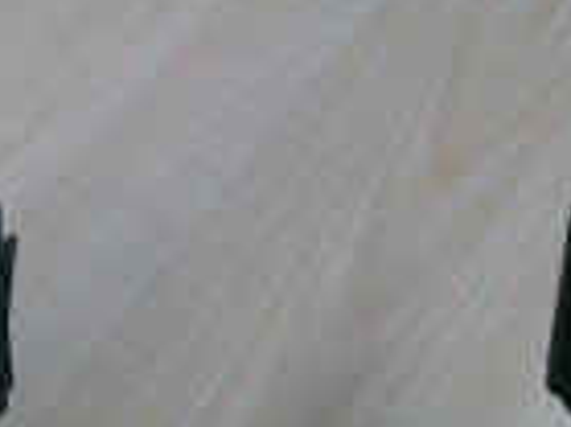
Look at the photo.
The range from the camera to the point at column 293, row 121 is 8.0 in.
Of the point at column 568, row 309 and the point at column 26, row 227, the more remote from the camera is the point at column 26, row 227.
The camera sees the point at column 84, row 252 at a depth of 6.9 in.
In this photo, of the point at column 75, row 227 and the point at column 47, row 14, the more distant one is the point at column 47, row 14.
